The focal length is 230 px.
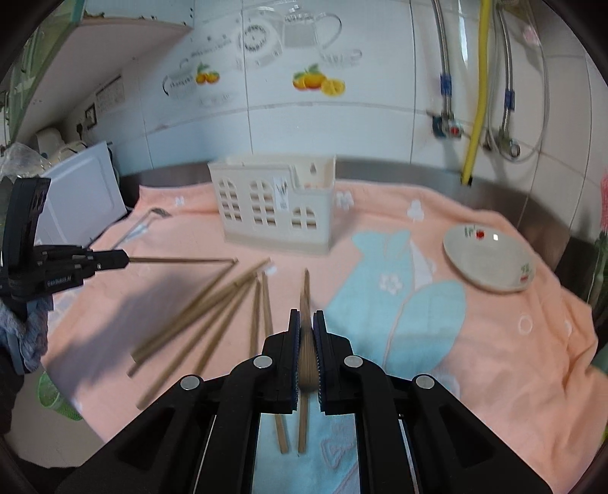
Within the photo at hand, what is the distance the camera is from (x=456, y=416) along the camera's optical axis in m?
0.047

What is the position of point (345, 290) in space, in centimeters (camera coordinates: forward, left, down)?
(30.2, -5.5, 4.2)

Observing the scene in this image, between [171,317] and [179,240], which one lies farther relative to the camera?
[179,240]

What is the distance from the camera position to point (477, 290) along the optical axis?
0.273 metres

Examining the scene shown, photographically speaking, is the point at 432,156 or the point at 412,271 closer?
the point at 412,271

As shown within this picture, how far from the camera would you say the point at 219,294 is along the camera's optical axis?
300 mm

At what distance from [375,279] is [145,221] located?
517mm

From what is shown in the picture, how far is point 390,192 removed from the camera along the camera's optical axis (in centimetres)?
41.4

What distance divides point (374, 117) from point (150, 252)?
0.501 metres

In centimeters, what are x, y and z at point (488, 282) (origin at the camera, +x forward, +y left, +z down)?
(26.0, -26.9, 3.5)

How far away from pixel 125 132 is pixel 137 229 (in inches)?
13.35

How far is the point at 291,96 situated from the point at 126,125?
512 mm

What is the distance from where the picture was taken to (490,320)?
22.6cm

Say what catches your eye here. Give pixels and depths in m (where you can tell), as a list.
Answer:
- white appliance (80, 198)
- holder (277, 205): 0.326 m

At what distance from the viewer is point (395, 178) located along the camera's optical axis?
403 millimetres

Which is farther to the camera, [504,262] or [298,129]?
[298,129]

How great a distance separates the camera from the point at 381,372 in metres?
0.072

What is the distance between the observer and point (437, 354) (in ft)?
0.685
